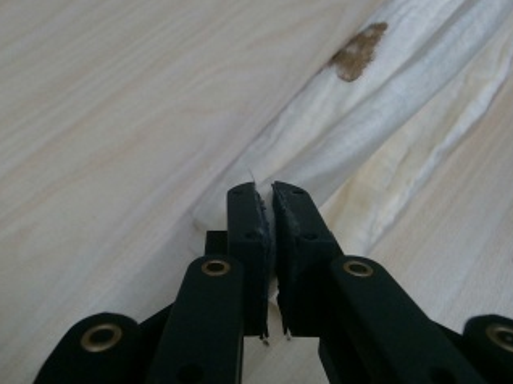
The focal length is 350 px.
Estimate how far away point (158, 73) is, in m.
0.193
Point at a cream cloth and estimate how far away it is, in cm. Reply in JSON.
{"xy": [360, 137], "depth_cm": 16.1}
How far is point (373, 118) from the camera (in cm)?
16.2
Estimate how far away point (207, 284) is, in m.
0.067
